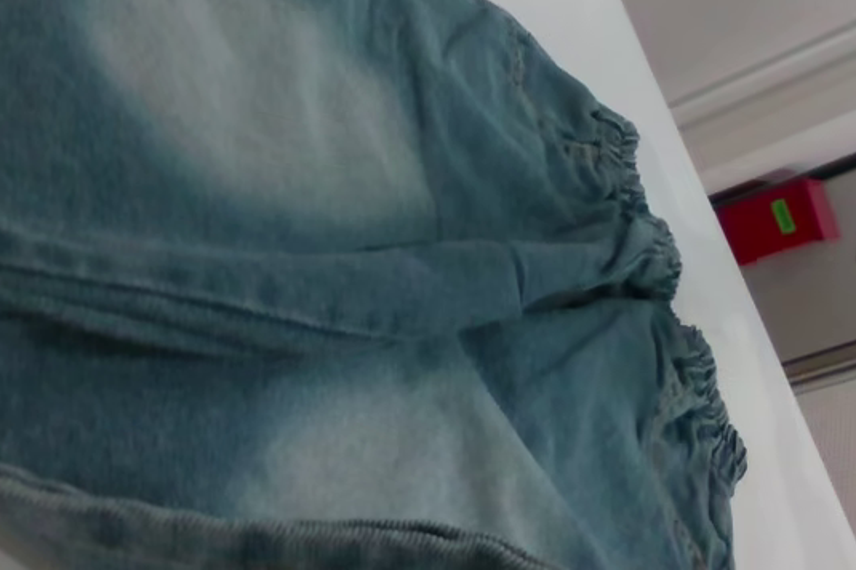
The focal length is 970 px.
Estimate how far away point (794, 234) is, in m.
2.469
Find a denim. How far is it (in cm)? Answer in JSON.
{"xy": [248, 256], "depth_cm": 25.2}
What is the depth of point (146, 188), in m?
0.262
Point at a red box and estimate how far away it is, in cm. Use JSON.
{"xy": [789, 216], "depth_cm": 247.1}
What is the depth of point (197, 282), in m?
0.230
